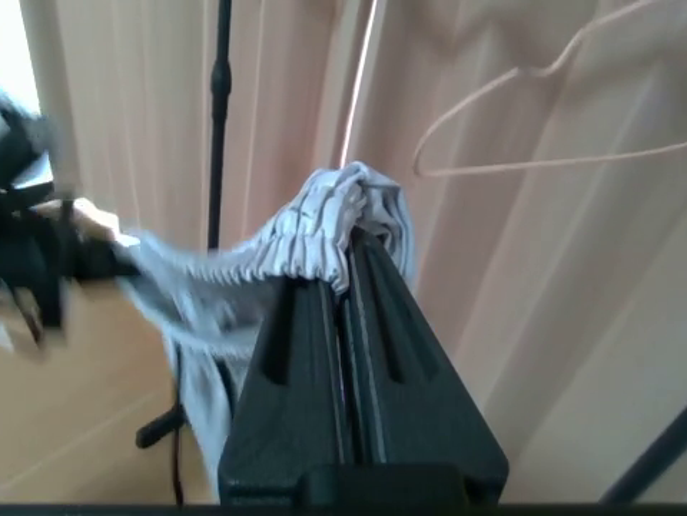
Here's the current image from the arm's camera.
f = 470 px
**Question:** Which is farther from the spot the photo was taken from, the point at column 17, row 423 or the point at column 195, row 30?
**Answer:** point at column 17, row 423

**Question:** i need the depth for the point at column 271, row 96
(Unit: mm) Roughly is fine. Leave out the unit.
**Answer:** 767

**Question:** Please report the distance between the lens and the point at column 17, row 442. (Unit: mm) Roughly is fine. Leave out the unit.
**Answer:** 954

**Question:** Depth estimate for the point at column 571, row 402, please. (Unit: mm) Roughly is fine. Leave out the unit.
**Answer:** 773

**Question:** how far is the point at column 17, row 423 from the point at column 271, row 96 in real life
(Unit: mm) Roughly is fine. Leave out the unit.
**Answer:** 927

